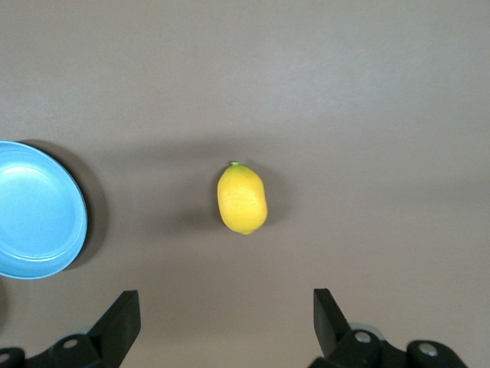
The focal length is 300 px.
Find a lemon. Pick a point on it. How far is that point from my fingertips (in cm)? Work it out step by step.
Where the fingertips would meet: pixel (227, 293), depth ≈ 16.4 cm
Lemon: pixel (242, 203), depth ≈ 34.8 cm
Ahead = object depth - fingertip depth = 34.8 - 16.4 = 18.4 cm
Right of the fingertips ≈ 0.6 cm
Down from the fingertips ≈ -3.8 cm
Distance = √(ahead² + right² + down²) = √(18.4² + 0.6² + (-3.8)²) = 18.8 cm
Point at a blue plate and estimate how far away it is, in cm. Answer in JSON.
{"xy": [43, 210], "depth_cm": 41.5}
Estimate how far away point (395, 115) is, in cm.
37.5
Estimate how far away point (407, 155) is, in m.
0.386
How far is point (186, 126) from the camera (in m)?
0.389
